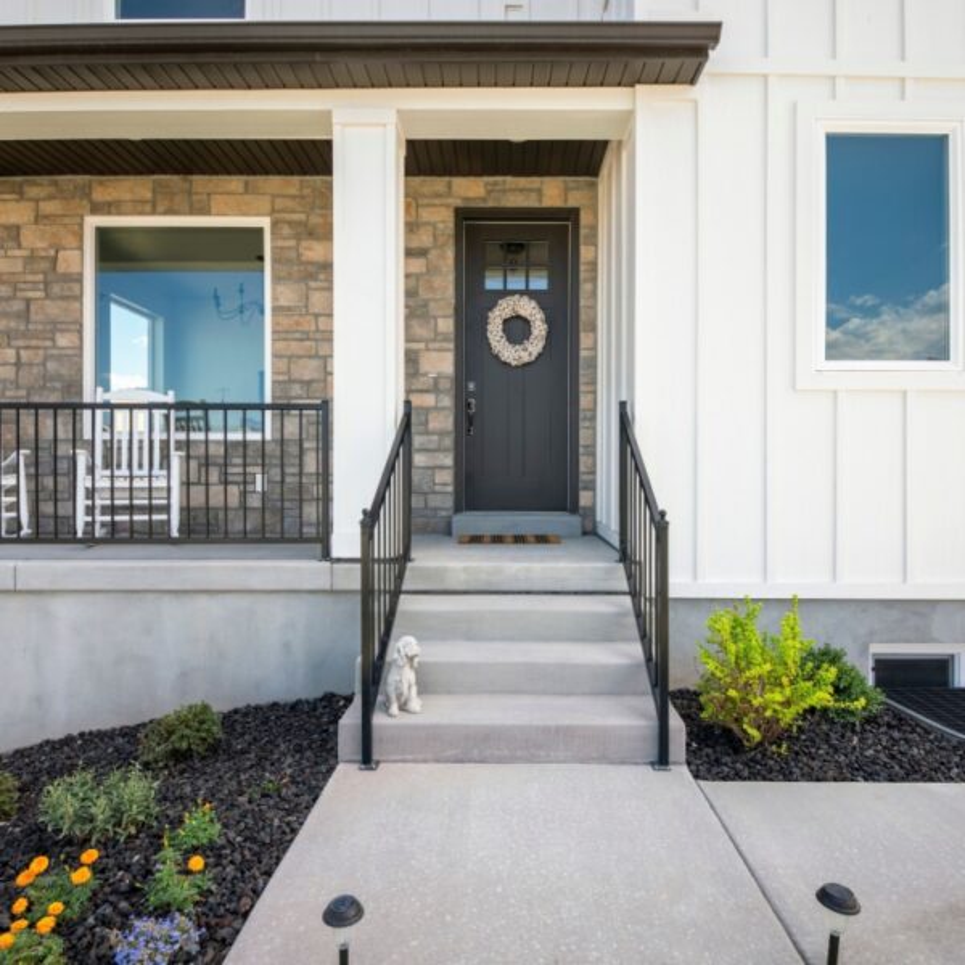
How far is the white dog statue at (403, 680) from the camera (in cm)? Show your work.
Edges: (405, 634), (406, 713)
True size ≈ 32.0 cm
Size in pixels = sqrt((406 - 405)^2 + (713 - 634)^2) = 79 px
Focal length ≈ 700 px
Distance from the camera = focal length * true size / size in pixels = 700 * 32.0 / 79 = 283.5 cm
